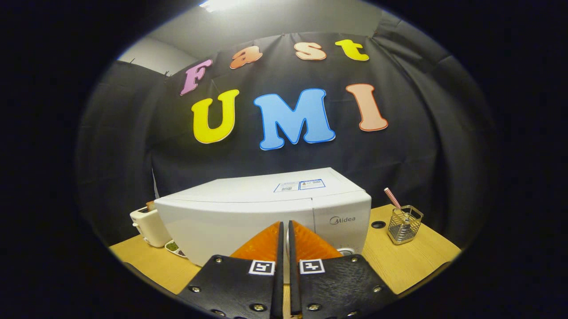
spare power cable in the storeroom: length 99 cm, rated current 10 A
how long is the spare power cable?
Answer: The spare power cable is 99 cm long.
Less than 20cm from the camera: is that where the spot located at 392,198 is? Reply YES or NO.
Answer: NO
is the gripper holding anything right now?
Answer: No, it doesn't appear to be holding anything.
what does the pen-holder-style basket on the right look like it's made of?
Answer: Metal wire
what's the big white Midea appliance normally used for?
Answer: It's normally used for heating up food.
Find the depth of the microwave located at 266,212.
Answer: 15.2cm
